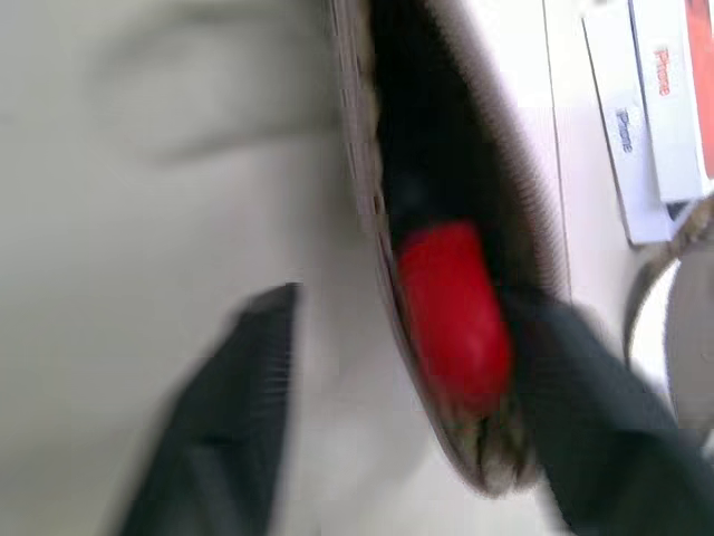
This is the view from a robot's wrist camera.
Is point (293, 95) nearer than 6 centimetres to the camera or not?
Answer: Nope.
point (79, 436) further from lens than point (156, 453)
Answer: Yep.
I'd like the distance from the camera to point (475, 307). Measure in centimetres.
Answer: 9.0
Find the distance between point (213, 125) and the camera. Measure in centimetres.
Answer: 12.3
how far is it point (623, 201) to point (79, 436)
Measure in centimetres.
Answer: 35.7
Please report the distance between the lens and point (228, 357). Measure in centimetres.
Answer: 7.2
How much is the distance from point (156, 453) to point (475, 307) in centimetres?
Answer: 6.3
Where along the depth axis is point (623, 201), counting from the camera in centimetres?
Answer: 32.3
